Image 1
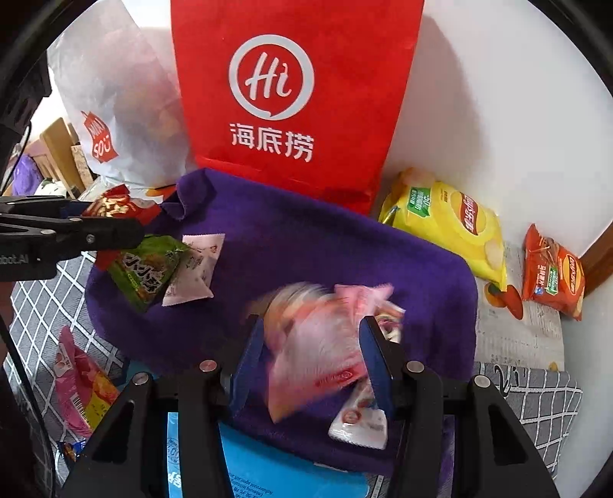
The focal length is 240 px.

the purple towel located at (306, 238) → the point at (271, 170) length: 8.1 centimeters.
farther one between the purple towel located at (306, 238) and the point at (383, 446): The purple towel located at (306, 238).
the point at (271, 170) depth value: 23.2 centimeters.
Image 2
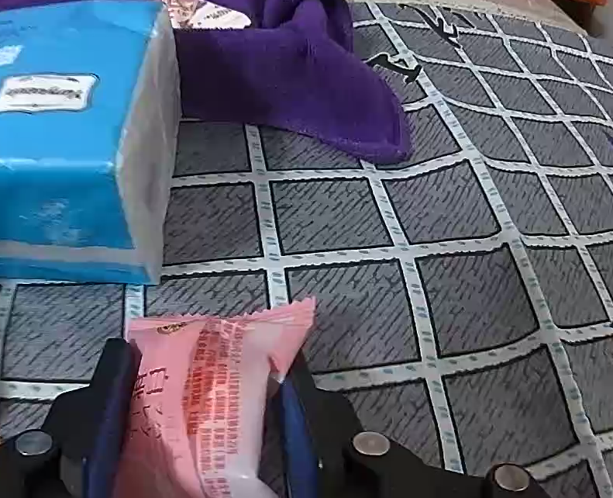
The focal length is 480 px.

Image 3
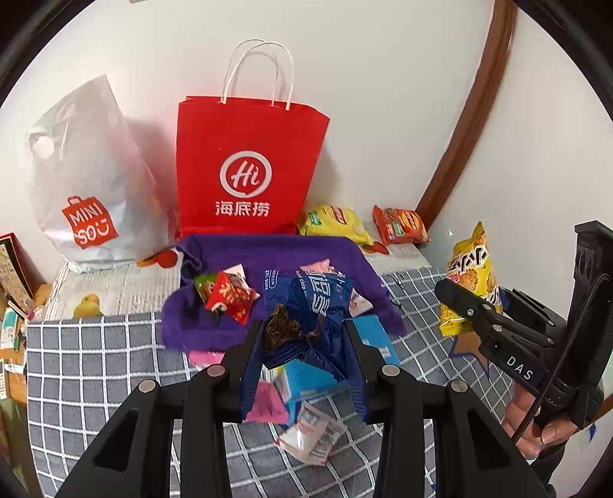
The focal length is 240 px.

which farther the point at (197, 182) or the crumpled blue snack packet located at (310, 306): The point at (197, 182).
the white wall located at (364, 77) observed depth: 35.3 centimeters.
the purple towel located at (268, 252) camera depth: 44.6 centimeters.
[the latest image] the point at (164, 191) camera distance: 39.3 centimeters.
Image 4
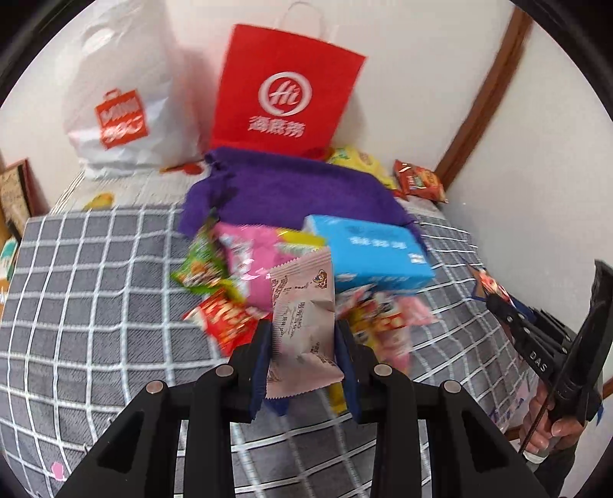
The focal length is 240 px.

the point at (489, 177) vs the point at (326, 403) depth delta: 32.3 centimeters.
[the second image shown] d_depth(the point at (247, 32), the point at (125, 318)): 3.7 centimeters.
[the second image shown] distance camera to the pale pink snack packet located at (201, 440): 9.0 centimeters.
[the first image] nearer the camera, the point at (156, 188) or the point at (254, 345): The point at (254, 345).
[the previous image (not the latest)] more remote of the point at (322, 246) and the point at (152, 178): The point at (322, 246).
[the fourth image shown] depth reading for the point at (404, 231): 29.7 centimeters.
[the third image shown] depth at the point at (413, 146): 51.9 centimeters.
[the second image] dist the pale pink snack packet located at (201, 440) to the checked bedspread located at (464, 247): 10.8 centimeters.
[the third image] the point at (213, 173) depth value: 33.0 centimeters.
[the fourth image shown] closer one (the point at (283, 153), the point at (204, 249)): The point at (204, 249).
